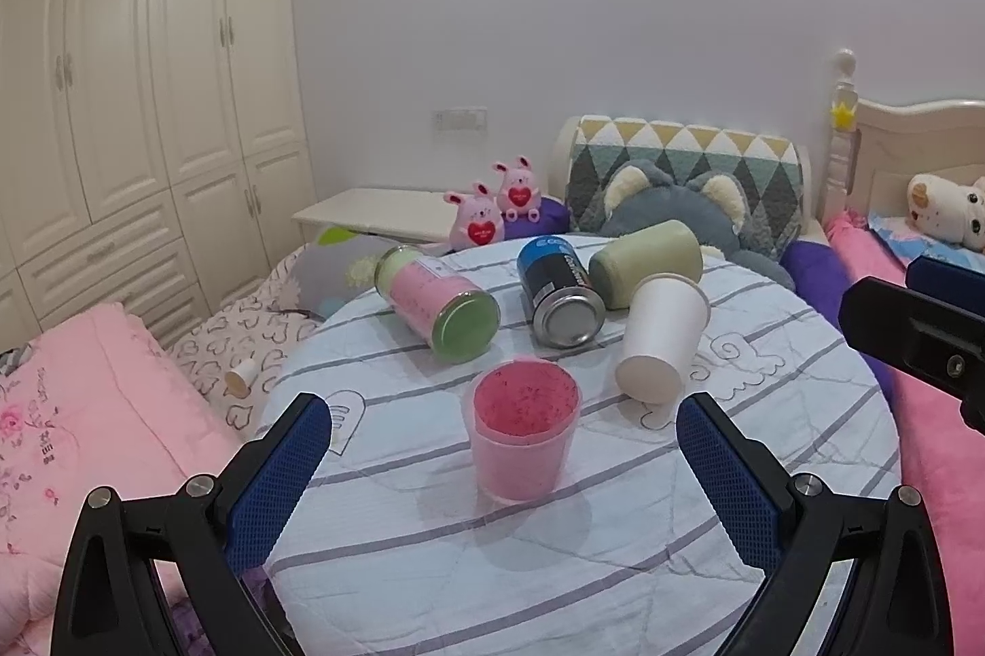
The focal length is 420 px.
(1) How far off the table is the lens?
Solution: 232 mm
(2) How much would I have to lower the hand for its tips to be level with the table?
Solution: 141 mm
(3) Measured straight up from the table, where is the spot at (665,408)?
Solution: 0 mm
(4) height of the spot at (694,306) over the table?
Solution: 55 mm
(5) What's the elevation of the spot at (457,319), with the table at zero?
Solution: 44 mm
